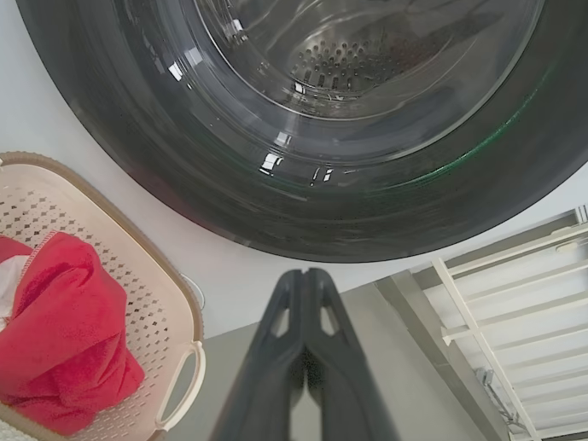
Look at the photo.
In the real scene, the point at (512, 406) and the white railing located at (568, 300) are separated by 665 mm, point to point.
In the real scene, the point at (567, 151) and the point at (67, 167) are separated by 496 mm, point to point.
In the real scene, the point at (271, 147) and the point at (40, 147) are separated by 259 mm, point to point.
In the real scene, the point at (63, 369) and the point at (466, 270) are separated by 1545 mm, point to point.
